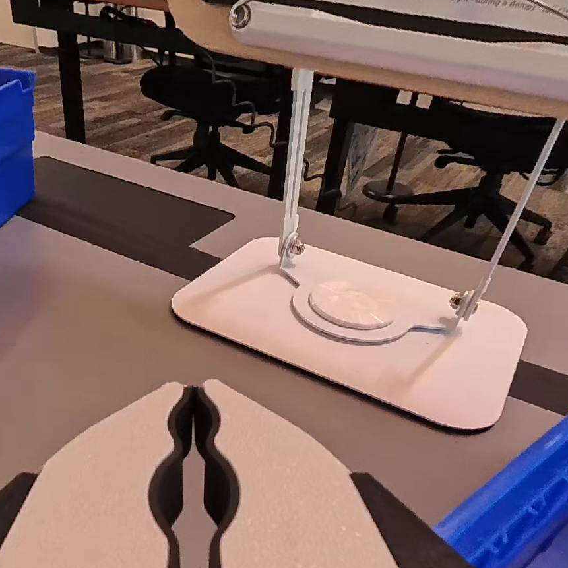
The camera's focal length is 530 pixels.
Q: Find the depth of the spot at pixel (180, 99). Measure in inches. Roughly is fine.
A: Around 92 in.
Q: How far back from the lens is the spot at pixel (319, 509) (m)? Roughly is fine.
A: It's 0.08 m away.
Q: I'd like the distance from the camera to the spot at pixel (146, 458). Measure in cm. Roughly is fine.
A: Close to 9 cm.
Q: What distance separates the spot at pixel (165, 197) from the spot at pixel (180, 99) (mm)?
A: Straight line: 1903 mm.
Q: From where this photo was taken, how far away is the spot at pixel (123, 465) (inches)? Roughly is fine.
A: Depth: 3 in.
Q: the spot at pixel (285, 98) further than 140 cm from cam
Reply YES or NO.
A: YES
